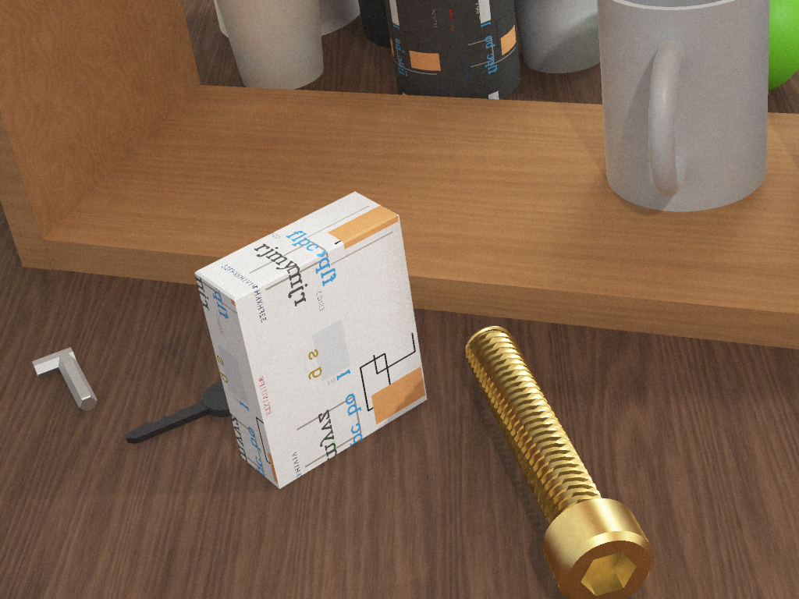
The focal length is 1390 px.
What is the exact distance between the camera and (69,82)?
648 millimetres

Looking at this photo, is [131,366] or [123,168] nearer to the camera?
[131,366]

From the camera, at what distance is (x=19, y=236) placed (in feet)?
2.11

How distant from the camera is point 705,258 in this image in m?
0.56

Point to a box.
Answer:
[314,335]

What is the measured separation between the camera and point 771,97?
696 mm

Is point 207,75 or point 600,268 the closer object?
point 600,268

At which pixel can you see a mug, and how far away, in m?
[708,100], 0.558 m

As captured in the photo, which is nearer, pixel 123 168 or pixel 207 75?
pixel 123 168

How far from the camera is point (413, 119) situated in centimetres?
69.1

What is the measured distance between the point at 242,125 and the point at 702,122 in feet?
0.82

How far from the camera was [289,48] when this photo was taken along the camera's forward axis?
2.499ft

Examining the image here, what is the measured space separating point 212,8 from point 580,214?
1.266 feet

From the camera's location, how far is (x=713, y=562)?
444 mm

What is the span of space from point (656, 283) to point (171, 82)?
0.31 metres

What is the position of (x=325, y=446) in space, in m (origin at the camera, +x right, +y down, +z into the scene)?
(-0.027, 0.054, 0.506)

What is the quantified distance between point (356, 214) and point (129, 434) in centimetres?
12.9

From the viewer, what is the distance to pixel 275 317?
1.533ft

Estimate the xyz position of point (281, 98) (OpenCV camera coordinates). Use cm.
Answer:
(-6.2, -10.6, 73.1)
